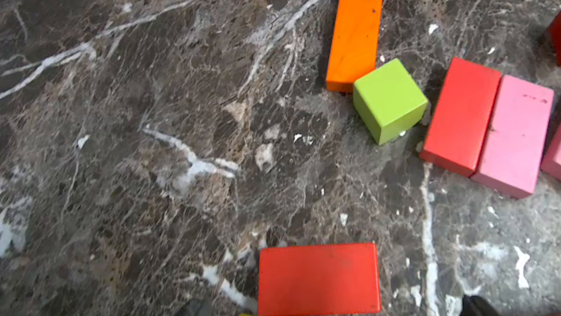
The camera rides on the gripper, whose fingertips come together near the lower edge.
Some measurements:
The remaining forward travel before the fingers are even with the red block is two inches.
